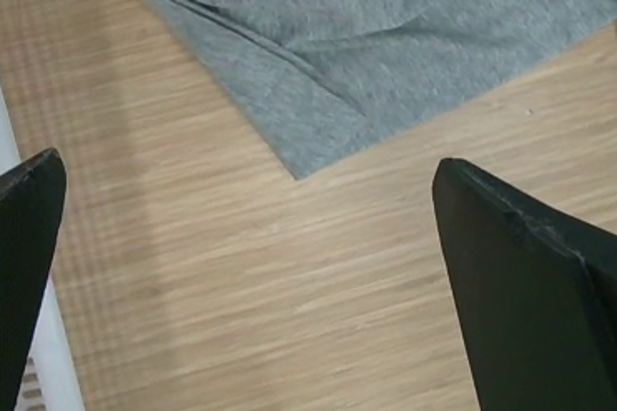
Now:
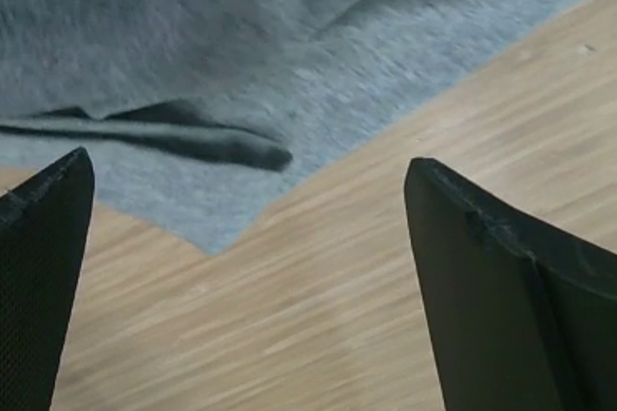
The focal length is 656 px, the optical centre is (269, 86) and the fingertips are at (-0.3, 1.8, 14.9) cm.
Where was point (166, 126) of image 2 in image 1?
[313, 68]
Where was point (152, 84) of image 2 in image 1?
[326, 25]
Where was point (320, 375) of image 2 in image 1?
[329, 351]
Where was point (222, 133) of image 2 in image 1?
[335, 87]
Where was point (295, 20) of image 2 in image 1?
[397, 12]
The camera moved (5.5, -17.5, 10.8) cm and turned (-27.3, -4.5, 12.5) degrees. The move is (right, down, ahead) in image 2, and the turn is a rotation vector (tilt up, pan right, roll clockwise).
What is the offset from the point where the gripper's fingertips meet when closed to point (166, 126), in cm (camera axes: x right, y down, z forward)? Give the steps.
Same point in image 1: (313, 68)
Lens distortion: small
With the camera's turn undone = (313, 68) rotated by (27.3, 4.5, -12.5) degrees = (332, -293)
Disparity in y = -293 - 126 = -419 px
Pixels from centre = -293 - 86 = -379 px
Depth = (focal length × move down - pixels from centre × move ahead) / disparity = (656 × (-17.5) - (-379) × 10.8) / (-419) = (-11480 - (-4093.2)) / (-419) = -7386.8 / (-419) = 17.6 cm
Right of the camera = (x - centre x) × depth / focal length = (166 - 269) × 17.6 / 656 = -2.8 cm
Down from the camera = (y - centre y) × depth / focal length = (126 - 86) × 17.6 / 656 = 1.1 cm
Offset = (right, down, depth) - fingertips = (-2.8, 1.1, 17.6) - (-0.3, 1.8, 14.9) = (-2.5, -0.7, 2.7) cm
Between the fingers? no
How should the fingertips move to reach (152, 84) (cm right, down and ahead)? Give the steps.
Same point in image 1: (326, 25)
Lens distortion: small
With the camera's turn undone = (326, 25) rotated by (27.3, 4.5, -12.5) degrees = (338, -355)
Disparity in y = -355 - 84 = -439 px
Pixels from centre = -355 - 86 = -441 px
Depth = (focal length × move down - pixels from centre × move ahead) / disparity = (656 × (-17.5) - (-441) × 10.8) / (-439) = (-11480 - (-4762.8)) / (-439) = -6717.2 / (-439) = 15.3 cm
Right of the camera = (x - centre x) × depth / focal length = (152 - 269) × 15.3 / 656 = -2.7 cm
Down from the camera = (y - centre y) × depth / focal length = (84 - 86) × 15.3 / 656 = 0.0 cm
Offset = (right, down, depth) - fingertips = (-2.7, 0.0, 15.3) - (-0.3, 1.8, 14.9) = (-2.4, -1.8, 0.4) cm
Between the fingers? no
